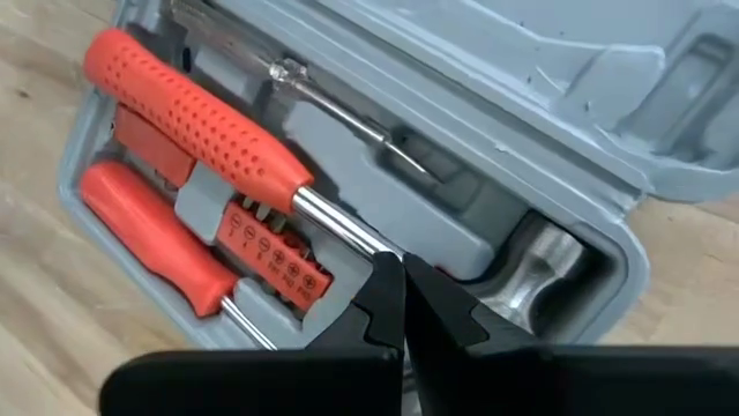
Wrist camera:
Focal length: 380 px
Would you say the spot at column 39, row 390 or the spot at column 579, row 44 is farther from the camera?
The spot at column 39, row 390.

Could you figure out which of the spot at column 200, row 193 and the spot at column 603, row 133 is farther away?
The spot at column 200, row 193.

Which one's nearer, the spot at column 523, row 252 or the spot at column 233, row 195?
The spot at column 523, row 252.

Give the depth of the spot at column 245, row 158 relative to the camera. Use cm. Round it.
13 centimetres.

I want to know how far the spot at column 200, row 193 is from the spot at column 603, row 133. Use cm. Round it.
14 centimetres.

